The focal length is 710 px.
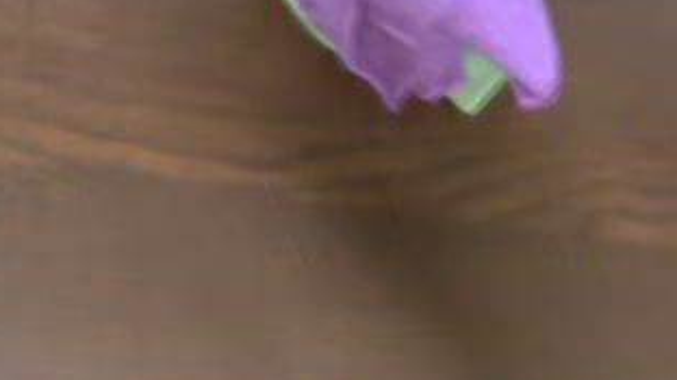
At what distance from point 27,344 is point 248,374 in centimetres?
12.5

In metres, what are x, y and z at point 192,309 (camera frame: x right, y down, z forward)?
(-0.085, 0.069, 0.397)

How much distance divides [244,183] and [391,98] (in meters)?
0.11

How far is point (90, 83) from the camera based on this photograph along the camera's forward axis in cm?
41.4

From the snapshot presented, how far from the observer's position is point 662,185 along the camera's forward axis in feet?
1.82

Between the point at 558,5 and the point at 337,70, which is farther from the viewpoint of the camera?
the point at 558,5

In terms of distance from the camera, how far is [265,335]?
0.41 m

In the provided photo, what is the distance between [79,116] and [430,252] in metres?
0.24

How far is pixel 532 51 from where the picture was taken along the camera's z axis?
48.4 cm

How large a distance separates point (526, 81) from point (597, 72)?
0.10 m

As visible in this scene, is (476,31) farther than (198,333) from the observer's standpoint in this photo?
Yes

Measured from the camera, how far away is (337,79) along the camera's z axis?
478 mm

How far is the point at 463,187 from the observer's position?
0.49 m

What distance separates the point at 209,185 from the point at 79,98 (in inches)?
3.65

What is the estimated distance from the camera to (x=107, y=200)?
15.65 inches

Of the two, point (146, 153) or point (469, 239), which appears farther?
point (469, 239)

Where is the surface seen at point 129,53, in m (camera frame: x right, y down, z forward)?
(-0.129, -0.084, 0.428)

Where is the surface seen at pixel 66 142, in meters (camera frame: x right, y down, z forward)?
(-0.159, -0.028, 0.398)

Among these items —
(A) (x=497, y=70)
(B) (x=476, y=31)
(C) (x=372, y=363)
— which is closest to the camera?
(C) (x=372, y=363)

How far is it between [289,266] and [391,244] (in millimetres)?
71

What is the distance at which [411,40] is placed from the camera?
0.42 meters

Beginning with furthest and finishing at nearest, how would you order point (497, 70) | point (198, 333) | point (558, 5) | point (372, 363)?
point (558, 5) > point (497, 70) > point (372, 363) > point (198, 333)

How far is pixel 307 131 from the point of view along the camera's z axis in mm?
458
